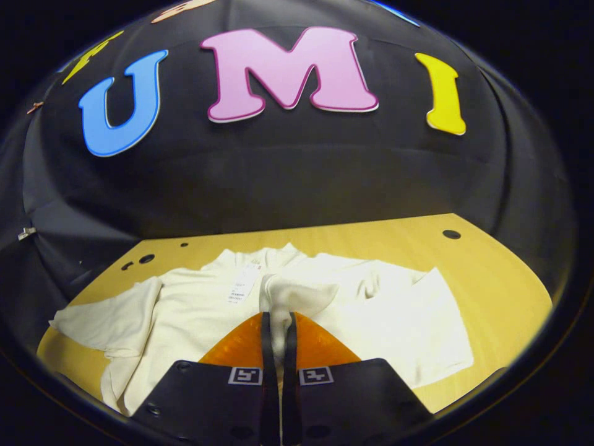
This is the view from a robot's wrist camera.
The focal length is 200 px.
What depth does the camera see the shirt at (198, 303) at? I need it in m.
0.269 meters
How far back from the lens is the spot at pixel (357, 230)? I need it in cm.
49.2 centimeters
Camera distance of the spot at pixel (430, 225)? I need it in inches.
18.6 inches
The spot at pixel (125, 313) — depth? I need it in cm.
20.8 centimeters
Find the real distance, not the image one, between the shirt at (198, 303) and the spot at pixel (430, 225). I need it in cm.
59.3 centimeters
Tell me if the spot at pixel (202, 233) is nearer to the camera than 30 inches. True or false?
true
